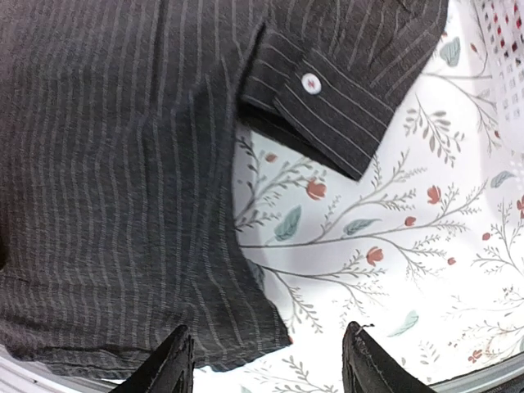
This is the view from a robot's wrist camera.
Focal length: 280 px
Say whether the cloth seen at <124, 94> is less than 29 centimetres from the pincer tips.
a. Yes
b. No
a. Yes
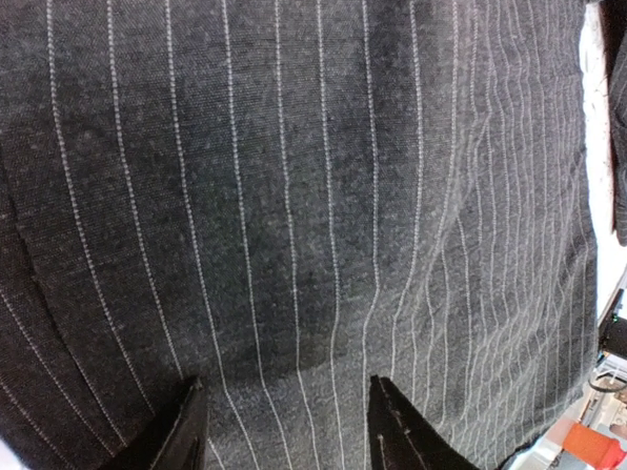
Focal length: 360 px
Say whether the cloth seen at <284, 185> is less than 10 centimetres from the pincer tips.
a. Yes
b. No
a. Yes
